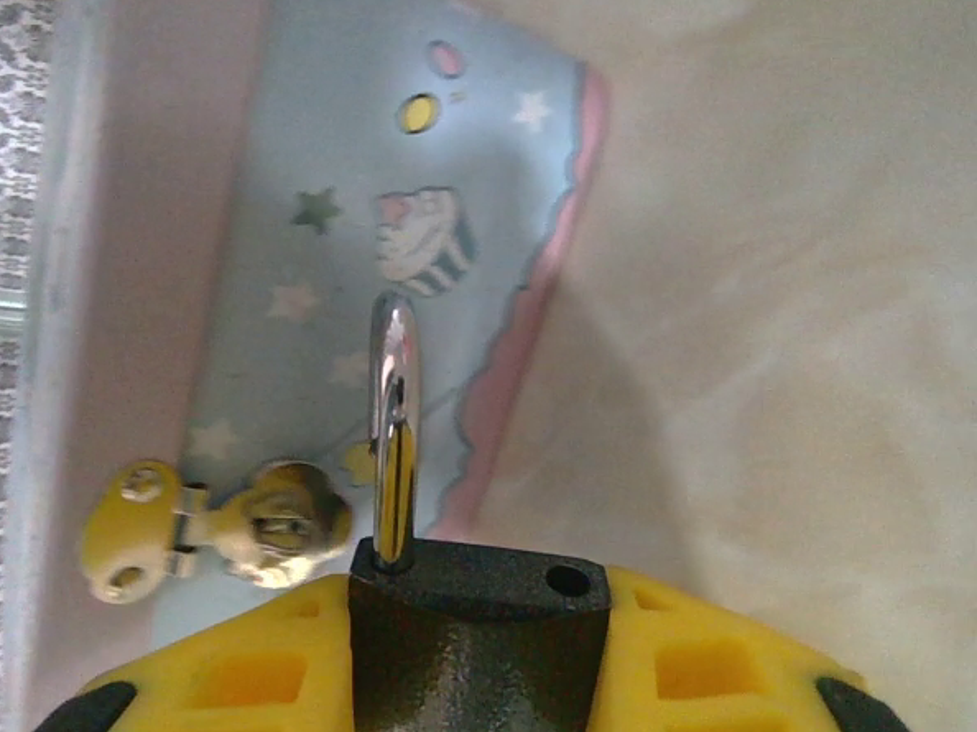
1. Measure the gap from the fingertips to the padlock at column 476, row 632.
16 mm away.
